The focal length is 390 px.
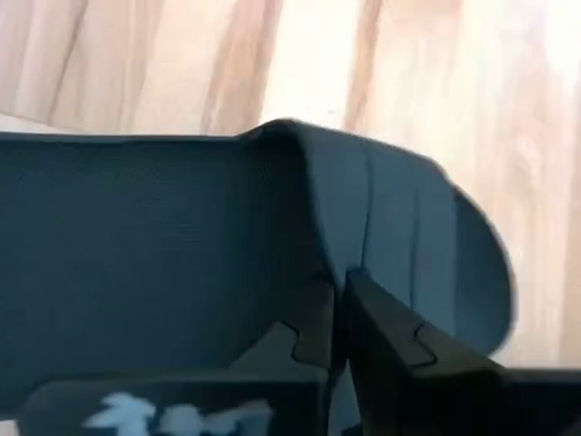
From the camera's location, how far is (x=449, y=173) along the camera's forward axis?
19.2 centimetres

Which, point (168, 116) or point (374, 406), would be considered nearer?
point (374, 406)

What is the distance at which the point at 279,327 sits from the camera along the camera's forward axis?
7.1 centimetres

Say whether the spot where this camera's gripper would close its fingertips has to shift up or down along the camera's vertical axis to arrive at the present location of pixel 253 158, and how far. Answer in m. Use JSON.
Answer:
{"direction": "up", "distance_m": 0.041}

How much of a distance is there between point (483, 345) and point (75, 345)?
152 millimetres

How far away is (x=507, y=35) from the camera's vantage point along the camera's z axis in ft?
0.711

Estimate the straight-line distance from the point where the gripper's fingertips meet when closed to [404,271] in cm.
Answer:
2.8

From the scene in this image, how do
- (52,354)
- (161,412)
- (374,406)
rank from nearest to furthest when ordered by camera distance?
(161,412) < (374,406) < (52,354)

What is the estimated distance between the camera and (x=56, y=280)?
122 millimetres

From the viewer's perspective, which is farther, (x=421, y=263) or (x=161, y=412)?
(x=421, y=263)

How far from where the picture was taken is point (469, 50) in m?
0.205

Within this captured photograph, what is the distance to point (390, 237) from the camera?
122 mm

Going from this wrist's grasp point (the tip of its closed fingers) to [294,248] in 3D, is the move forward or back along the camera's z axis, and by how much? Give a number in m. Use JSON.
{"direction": "forward", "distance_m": 0.036}

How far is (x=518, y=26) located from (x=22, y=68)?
0.804 feet

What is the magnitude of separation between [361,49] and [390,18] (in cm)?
2.5

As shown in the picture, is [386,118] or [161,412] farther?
[386,118]

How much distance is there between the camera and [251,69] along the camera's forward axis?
160mm

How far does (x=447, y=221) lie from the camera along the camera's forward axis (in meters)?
0.137

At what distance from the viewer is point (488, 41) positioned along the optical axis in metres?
0.211

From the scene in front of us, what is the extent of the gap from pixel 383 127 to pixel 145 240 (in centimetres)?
11.4

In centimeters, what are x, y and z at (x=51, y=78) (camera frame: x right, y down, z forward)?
(-8.1, -4.7, 13.3)

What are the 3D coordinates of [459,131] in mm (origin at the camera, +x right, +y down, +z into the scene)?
(86, -44, 197)

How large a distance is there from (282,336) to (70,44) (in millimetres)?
130

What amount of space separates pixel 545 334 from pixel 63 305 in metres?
0.227

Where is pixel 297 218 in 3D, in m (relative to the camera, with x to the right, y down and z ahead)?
(0.003, 0.000, 0.145)

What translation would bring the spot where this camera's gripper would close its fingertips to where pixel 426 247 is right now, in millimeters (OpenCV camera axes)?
(33, -10, 21)

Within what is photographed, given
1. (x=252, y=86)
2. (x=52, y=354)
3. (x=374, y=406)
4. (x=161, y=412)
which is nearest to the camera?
(x=161, y=412)
